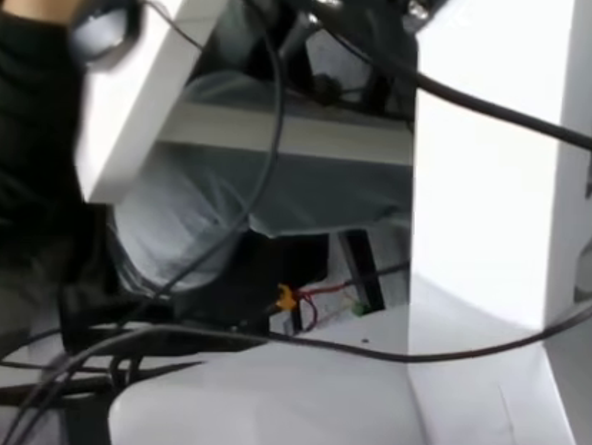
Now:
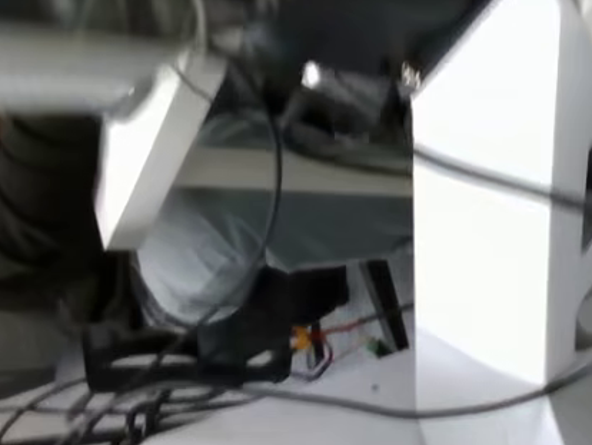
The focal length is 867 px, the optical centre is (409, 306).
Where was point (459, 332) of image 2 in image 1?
[456, 279]
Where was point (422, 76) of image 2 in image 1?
[431, 13]
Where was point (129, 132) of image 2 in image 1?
[114, 83]
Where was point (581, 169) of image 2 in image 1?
[590, 115]
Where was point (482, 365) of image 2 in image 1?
[478, 312]
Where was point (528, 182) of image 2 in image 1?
[537, 120]
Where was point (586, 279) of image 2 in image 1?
[588, 226]
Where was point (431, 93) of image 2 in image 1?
[439, 31]
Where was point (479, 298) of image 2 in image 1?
[479, 243]
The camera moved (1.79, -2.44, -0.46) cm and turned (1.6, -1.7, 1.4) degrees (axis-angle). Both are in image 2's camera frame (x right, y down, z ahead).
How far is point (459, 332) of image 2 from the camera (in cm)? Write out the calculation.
Match in image 1: (456, 279)
Lens distortion: small
Corrected for the turn = (456, 279) rotated by (-1.6, 1.7, -1.4) degrees = (481, 302)
Shift in y = 302 - 332 = -30 px
Pixels from centre = 302 - 306 = -4 px
Depth = (focal length * move down - pixels from centre * move ahead) / shift = (867 * (-2.44) - (-4) * (-0.46)) / (-30) = (-2115.48 - 1.84) / (-30) = -2117.32 / (-30) = 70.6 cm
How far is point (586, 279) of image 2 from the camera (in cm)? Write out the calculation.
Match in image 1: (588, 226)
Lens distortion: small
Corrected for the turn = (588, 226) rotated by (-1.6, 1.7, -1.4) degrees = (613, 245)
Shift in y = 245 - 279 = -34 px
Pixels from centre = 245 - 306 = -61 px
Depth = (focal length * move down - pixels from centre * move ahead) / shift = (867 * (-2.44) - (-61) * (-0.46)) / (-34) = (-2115.48 - 28.06) / (-34) = -2143.54 / (-34) = 63.0 cm
